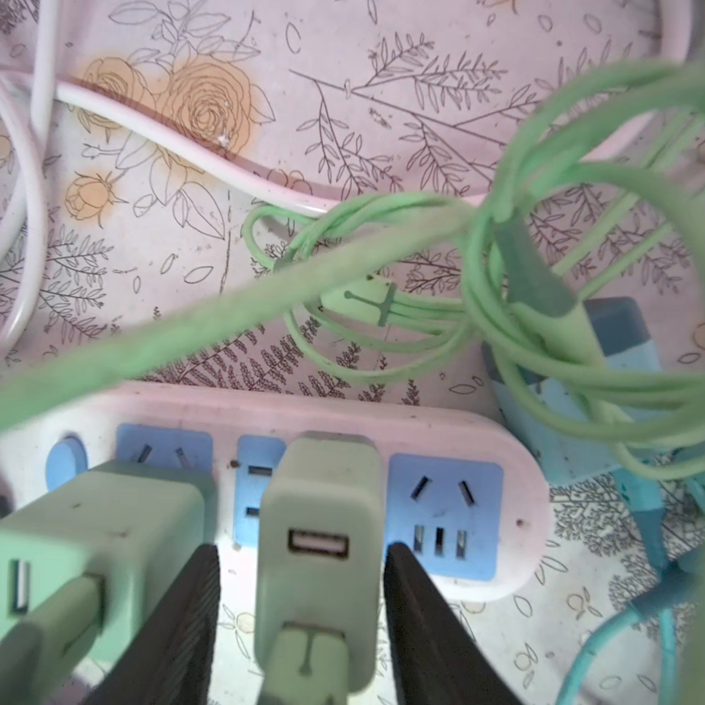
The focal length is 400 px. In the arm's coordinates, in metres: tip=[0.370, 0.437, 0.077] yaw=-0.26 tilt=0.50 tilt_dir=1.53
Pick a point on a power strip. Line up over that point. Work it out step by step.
Power strip: at (530, 506)
Where the gripper would land: (304, 571)
Error right in the picture ~ 0.065 m
Error up in the picture ~ 0.007 m
Picture right, in the arm's axes = (cos(yaw), sin(yaw)) = (cos(-0.26), sin(-0.26)) = (0.966, -0.257)
Picture up, in the arm's axes = (-sin(yaw), cos(yaw)) = (0.257, 0.966)
Move = error right * picture right + error up * picture up = 0.065 * (0.966, -0.257) + 0.007 * (0.257, 0.966) = (0.065, -0.010) m
Goal = tip + move = (0.370, 0.437) + (0.065, -0.010) = (0.435, 0.427) m
Distance to move = sqrt(0.065**2 + (-0.010)**2) = 0.066 m
Lined up to begin with (within 0.02 m)? 0.066 >= 0.02, so no
